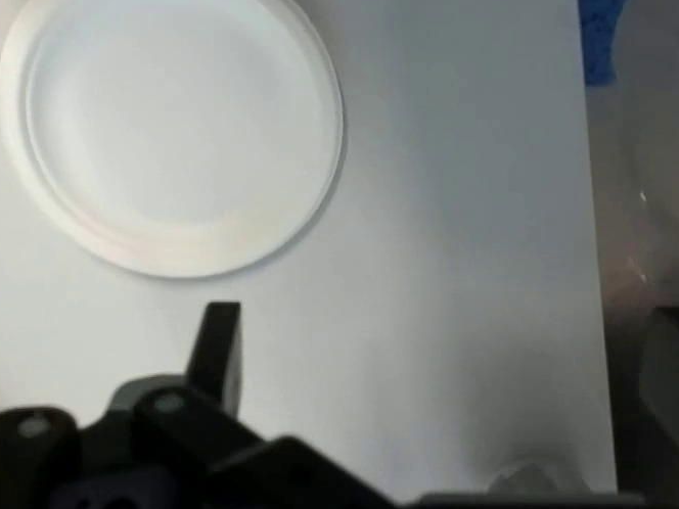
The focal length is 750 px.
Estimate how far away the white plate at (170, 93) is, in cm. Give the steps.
Real span ≈ 15.0 cm
Edge pixels: (1, 109), (341, 109)
Span in the image = 341 - 1 = 340 px
Depth = focal length * real span / span in the image = 750 * 15.0 / 340 = 33.1 cm
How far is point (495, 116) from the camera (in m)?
0.343
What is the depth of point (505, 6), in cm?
32.2
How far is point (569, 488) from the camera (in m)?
0.435
